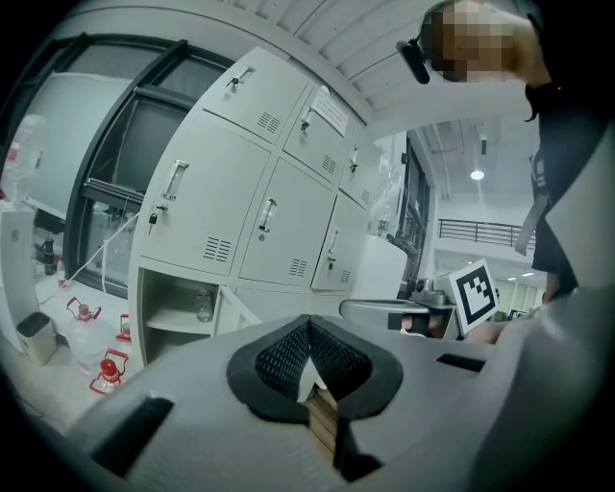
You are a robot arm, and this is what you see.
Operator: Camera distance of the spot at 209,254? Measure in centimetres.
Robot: 36.8 centimetres
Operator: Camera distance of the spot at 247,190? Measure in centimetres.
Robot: 41.1 centimetres
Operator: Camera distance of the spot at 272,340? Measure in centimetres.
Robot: 7.1 centimetres
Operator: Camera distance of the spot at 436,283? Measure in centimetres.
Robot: 15.7 centimetres
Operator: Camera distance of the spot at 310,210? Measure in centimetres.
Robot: 55.3 centimetres
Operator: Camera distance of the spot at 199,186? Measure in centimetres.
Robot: 33.1 centimetres
